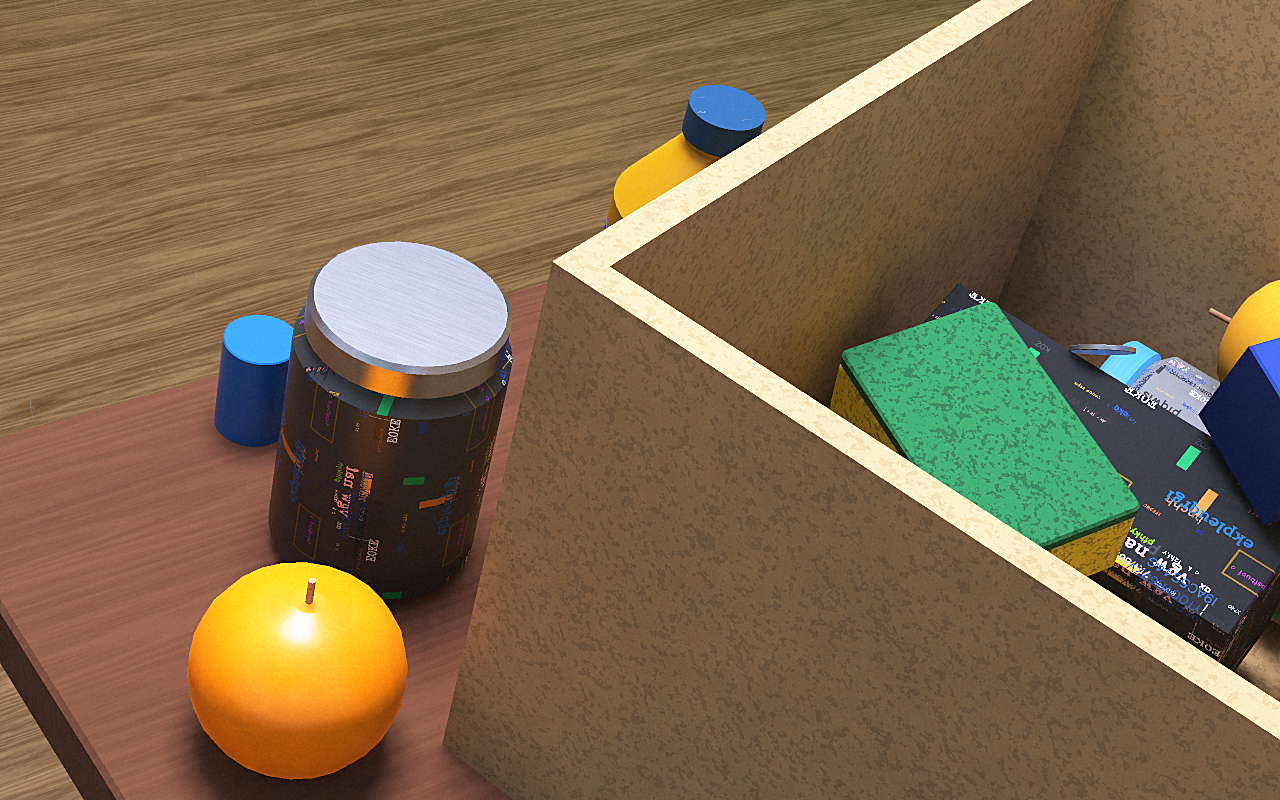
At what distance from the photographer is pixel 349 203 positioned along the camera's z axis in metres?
2.25

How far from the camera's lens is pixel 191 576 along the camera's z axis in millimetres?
817

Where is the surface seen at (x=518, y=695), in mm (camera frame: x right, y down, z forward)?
(-41, 100, 742)

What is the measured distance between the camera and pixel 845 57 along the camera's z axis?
2.68 metres

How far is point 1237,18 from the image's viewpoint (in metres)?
0.88

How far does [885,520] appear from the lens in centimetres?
60.5

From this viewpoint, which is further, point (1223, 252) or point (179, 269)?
point (179, 269)

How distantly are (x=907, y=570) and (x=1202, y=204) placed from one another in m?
0.38

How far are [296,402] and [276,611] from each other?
0.295 ft

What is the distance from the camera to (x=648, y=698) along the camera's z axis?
0.70 m

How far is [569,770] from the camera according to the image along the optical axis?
74.3 centimetres

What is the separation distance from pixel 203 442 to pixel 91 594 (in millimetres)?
93

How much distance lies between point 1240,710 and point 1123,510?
0.20 m

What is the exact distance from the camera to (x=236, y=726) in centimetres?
72.0

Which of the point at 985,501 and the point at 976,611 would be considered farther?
the point at 985,501

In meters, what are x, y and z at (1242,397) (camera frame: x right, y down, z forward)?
(0.213, -0.001, 0.780)

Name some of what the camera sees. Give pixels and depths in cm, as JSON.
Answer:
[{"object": "sponge", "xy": [990, 431], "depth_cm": 76.7}, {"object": "cylinder", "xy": [252, 380], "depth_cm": 85.2}]

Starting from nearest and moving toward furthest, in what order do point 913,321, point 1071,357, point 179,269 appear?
point 1071,357, point 913,321, point 179,269
